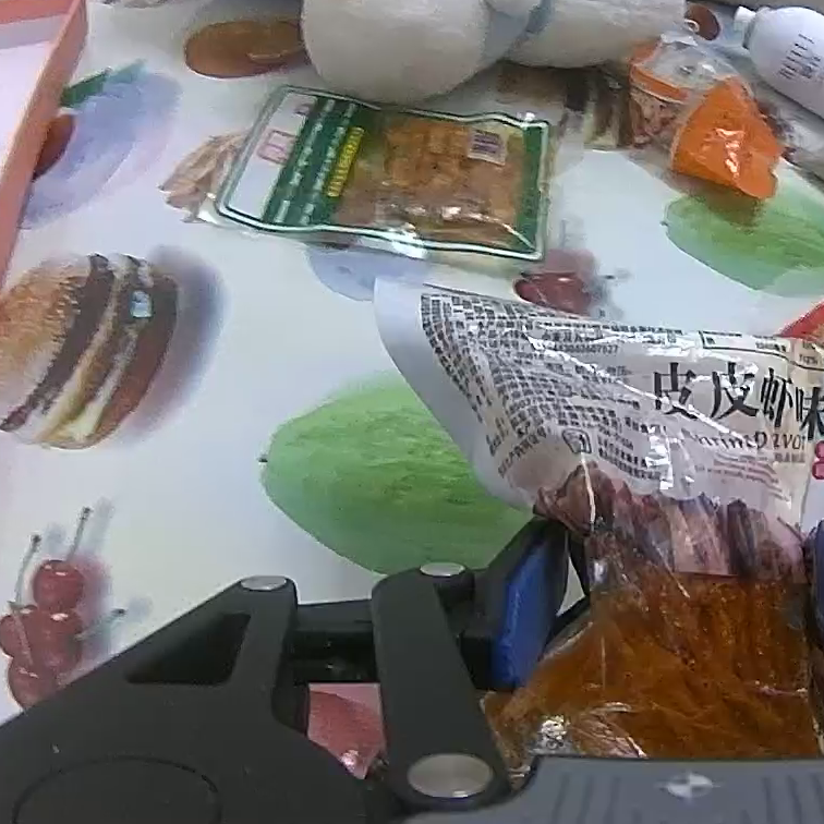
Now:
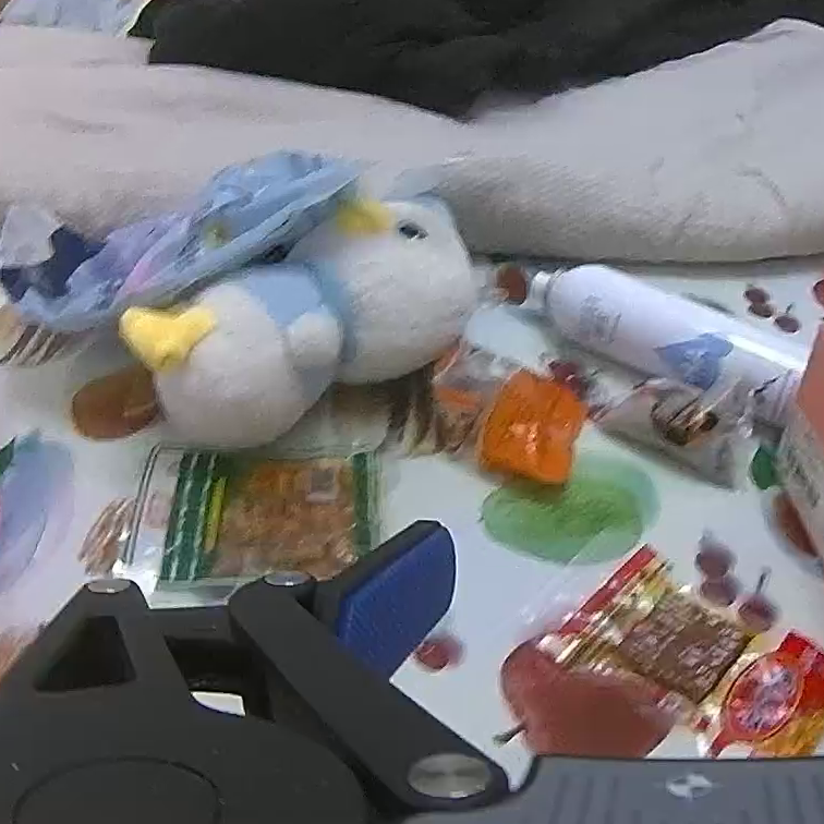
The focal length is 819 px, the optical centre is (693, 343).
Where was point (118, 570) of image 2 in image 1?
[207, 205]
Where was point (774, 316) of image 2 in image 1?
out of view
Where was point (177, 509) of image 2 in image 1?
[299, 149]
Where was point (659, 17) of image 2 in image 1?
out of view
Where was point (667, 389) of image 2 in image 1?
out of view
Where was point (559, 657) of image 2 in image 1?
hidden
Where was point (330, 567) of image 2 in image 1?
[485, 232]
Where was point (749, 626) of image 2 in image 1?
out of view
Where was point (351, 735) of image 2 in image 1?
on the gripper
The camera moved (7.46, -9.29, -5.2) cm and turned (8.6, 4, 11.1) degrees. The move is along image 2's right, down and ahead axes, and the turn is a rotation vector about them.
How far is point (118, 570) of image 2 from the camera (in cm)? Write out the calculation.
Same point in image 1: (207, 205)
Lens distortion: too large to triangulate
Depth by eye ≈ 34.5 cm
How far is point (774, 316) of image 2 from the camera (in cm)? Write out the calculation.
Same point in image 1: out of view, so can't triangulate
Depth by eye ≈ 67.6 cm
